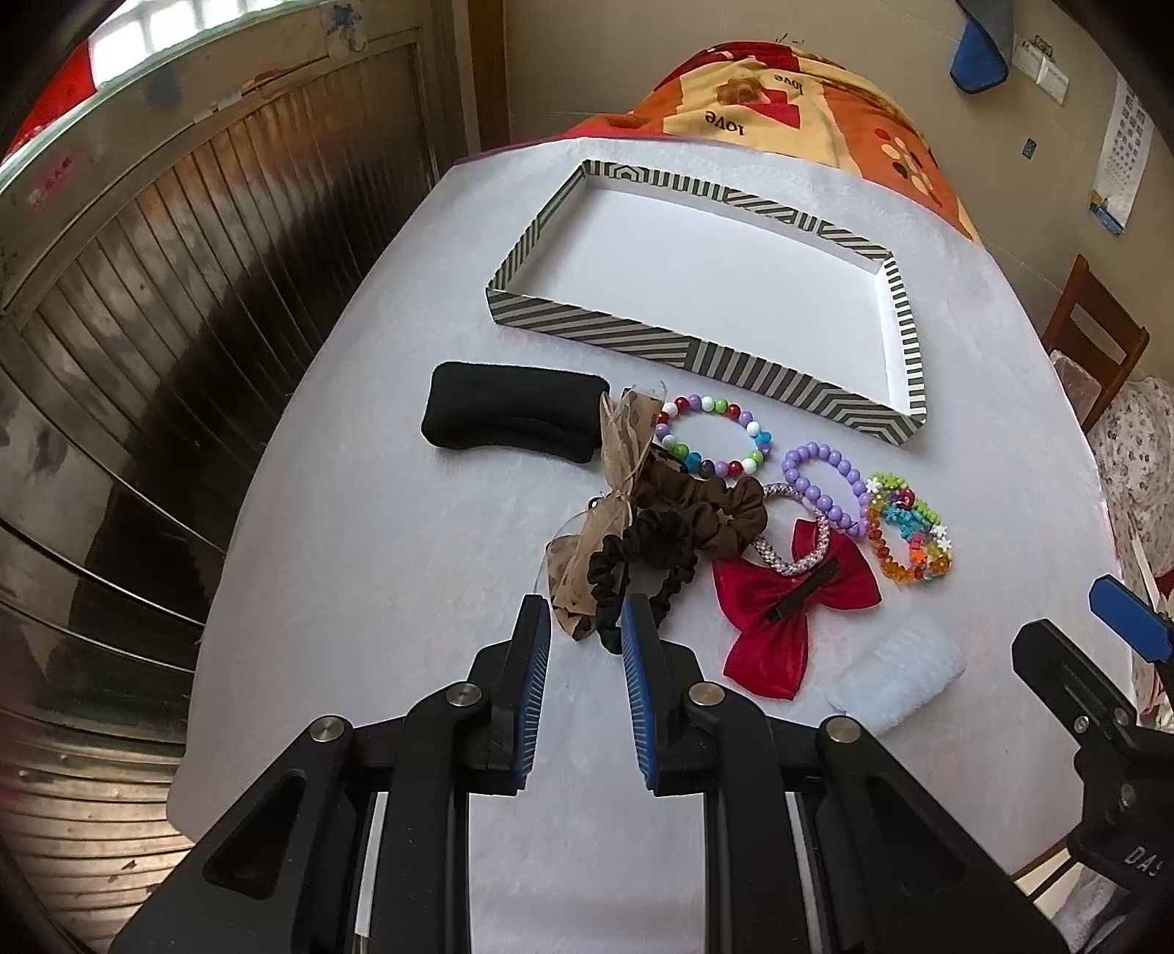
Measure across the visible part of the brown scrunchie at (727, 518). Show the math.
Physical size ≈ 7.2 cm
Edges: (636, 487), (765, 527)
Apparent size = sqrt((765 - 636)^2 + (527 - 487)^2) = 135 px
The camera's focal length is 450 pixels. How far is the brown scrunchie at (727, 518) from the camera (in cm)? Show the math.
Distance from the camera = focal length * physical size / apparent size = 450 * 7.2 / 135 = 24.0 cm
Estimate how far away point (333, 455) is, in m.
0.264
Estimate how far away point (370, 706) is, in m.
0.198
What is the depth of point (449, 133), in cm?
55.7
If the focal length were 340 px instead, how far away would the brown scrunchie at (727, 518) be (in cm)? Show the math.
Distance from the camera = focal length * physical size / apparent size = 340 * 7.2 / 135 = 18.1 cm
